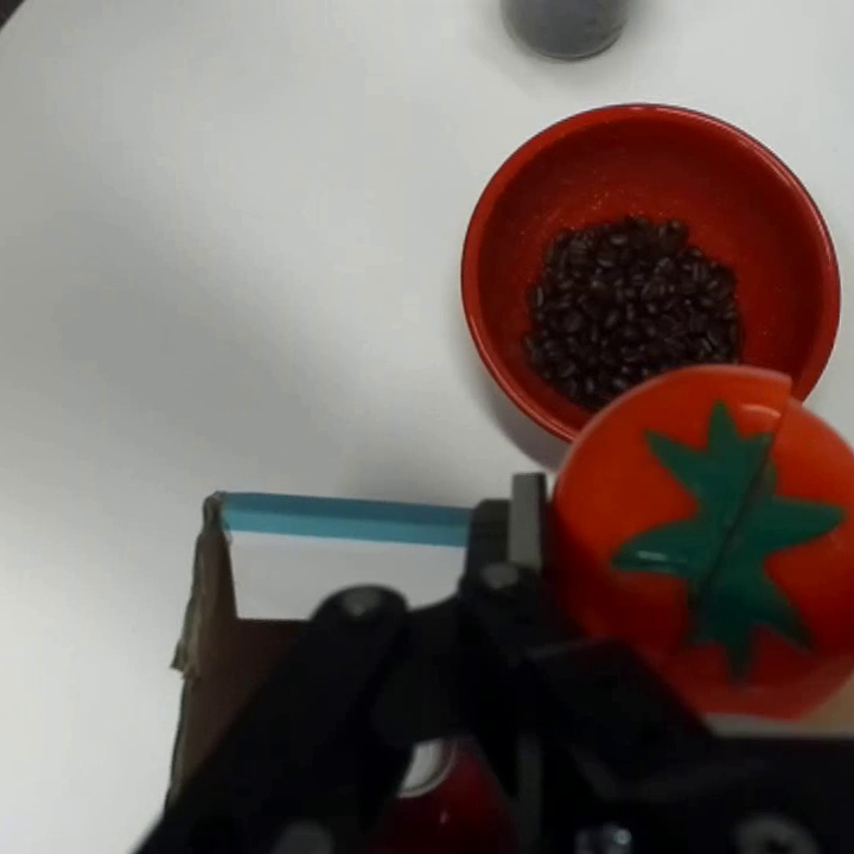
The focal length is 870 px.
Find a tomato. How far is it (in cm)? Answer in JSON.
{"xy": [718, 517], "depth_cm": 14.1}
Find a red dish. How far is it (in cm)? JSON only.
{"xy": [649, 161], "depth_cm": 40.6}
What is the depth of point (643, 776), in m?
0.082
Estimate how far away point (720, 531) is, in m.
0.140
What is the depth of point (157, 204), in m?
0.423
